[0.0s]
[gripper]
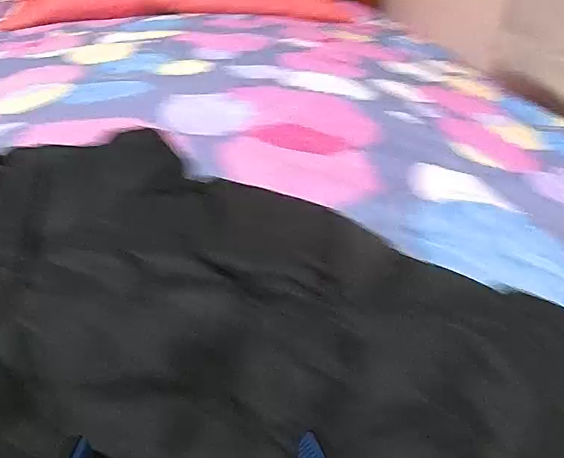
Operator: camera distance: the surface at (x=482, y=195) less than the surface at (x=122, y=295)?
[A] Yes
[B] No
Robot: B
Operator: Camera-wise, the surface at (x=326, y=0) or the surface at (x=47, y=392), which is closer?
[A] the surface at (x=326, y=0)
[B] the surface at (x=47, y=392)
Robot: B
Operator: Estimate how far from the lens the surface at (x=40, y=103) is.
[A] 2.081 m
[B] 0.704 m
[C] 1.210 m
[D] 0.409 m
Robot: D
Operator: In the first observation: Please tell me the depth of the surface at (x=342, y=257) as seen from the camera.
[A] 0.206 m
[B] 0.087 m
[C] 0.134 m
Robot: A
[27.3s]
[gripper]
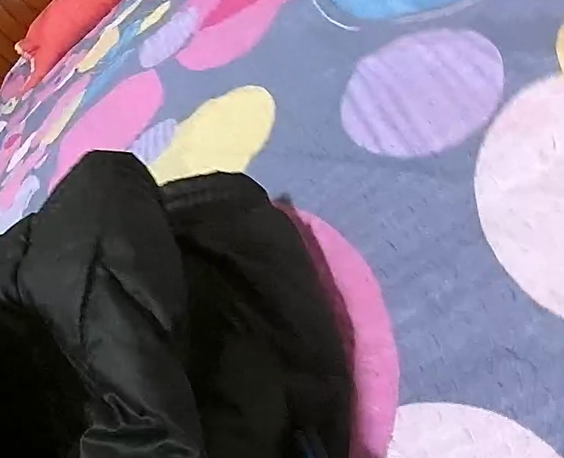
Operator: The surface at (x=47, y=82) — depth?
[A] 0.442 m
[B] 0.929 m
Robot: B
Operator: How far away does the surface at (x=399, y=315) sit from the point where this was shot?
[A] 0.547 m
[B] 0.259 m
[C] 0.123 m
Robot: C
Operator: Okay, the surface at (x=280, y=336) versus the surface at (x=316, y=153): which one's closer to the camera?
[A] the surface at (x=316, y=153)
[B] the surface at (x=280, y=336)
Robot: B
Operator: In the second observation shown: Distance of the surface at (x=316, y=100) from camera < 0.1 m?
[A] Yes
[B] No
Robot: B
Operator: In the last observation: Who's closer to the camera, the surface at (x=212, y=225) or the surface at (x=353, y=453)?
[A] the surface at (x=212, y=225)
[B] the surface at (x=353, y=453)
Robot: B
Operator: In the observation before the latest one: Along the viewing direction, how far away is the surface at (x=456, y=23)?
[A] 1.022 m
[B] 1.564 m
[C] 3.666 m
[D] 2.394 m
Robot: A
